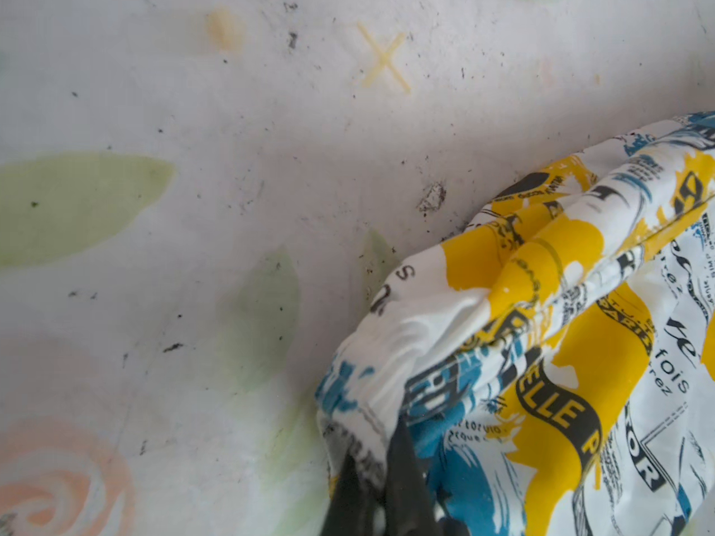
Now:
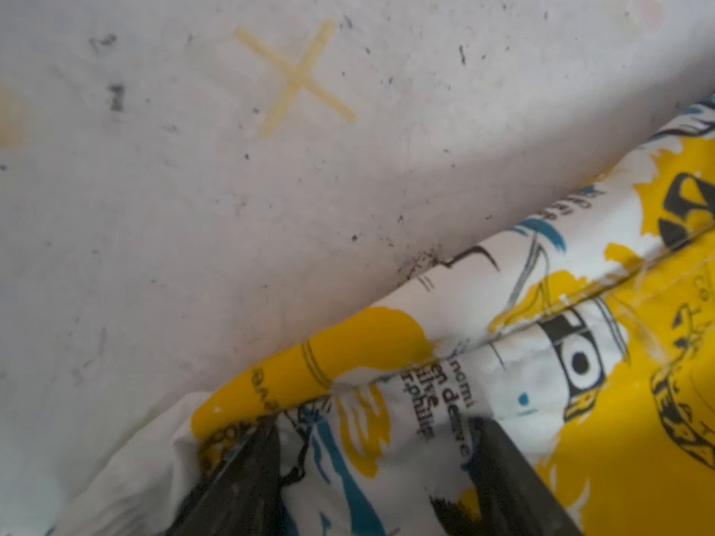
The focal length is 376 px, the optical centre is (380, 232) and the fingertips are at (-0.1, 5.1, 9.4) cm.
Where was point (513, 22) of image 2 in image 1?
[487, 63]
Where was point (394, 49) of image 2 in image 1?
[431, 59]
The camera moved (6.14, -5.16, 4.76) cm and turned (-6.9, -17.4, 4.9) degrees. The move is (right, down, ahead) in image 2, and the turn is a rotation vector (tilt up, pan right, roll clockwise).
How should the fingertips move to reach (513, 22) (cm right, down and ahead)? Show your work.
Match in image 1: (487, 63)
Lens distortion: small
Without the rotation = (487, 63) rotated by (6.9, 17.4, -4.9) degrees = (619, -43)
Shift in x = 619 - 513 = 106 px
Pixels from centre = 619 - 380 = 239 px
Depth = (focal length · move right - pixels from centre · move ahead) / shift = (376 · 6.14 - 239 · 4.76) / 106 = (2308.64 - 1137.64) / 106 = 1171 / 106 = 11.0 cm
Right of the camera ≈ 3.9 cm
Down from the camera ≈ -5.7 cm
From the fingertips = (right, down, depth) - fingertips = (3.9, -5.7, 11.0) - (-0.1, 5.1, 9.4) = (4.0, -10.8, 1.6) cm
Between the fingers? no
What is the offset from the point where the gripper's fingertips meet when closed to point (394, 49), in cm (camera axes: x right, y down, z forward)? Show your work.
Match in image 1: (431, 59)
Lens distortion: small
Without the rotation = (431, 59) rotated by (6.9, 17.4, -4.9) degrees = (544, -29)
Shift in x = 544 - 394 = 150 px
Pixels from centre = 544 - 380 = 164 px
Depth = (focal length · move right - pixels from centre · move ahead) / shift = (376 · 6.14 - 164 · 4.76) / 150 = (2308.64 - 780.64) / 150 = 1528 / 150 = 10.2 cm
Right of the camera ≈ 0.4 cm
Down from the camera ≈ -4.6 cm
From the fingertips = (right, down, depth) - fingertips = (0.4, -4.6, 10.2) - (-0.1, 5.1, 9.4) = (0.5, -9.7, 0.8) cm
Between the fingers? no
